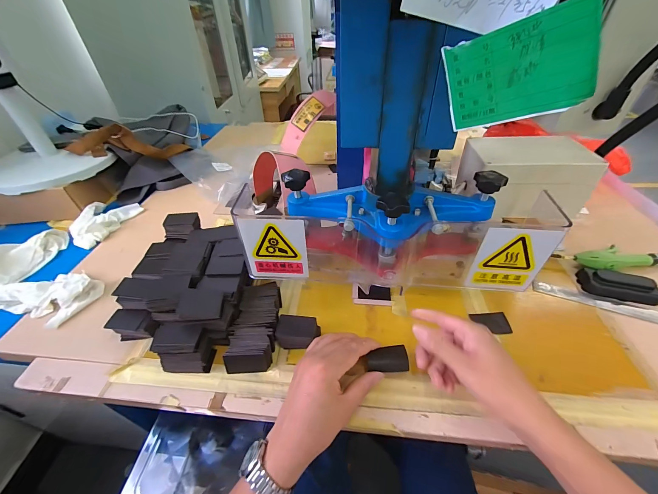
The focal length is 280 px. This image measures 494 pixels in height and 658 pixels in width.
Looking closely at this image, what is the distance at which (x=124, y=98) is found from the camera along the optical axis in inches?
47.44

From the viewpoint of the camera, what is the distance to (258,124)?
1152mm

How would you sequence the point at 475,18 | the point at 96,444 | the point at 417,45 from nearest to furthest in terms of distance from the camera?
the point at 475,18 → the point at 417,45 → the point at 96,444

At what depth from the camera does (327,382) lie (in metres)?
0.307

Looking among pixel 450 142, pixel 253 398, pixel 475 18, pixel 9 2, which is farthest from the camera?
pixel 9 2

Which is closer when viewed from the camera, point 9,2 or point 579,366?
point 579,366

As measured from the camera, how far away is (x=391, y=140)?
298 mm

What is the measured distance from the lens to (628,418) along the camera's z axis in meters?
0.339

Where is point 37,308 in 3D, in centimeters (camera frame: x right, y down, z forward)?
(-49.1, 10.3, 47.1)

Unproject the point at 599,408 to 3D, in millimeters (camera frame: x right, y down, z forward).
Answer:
(333, 199, 345)

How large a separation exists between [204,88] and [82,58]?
1.344 ft

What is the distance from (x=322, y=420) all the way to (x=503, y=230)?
288 millimetres

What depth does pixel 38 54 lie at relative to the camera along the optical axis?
855 mm

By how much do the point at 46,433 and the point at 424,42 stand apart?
1461 millimetres

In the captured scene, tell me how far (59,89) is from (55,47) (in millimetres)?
141

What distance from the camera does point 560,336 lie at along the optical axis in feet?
1.355

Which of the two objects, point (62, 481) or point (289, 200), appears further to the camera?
point (62, 481)

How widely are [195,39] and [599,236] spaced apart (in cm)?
141.3

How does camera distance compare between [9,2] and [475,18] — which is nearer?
[475,18]

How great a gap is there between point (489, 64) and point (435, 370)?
321 millimetres

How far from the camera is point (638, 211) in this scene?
2.073ft

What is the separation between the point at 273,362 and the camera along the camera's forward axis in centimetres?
39.8

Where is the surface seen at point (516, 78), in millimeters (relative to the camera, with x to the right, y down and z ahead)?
(137, -123, 205)
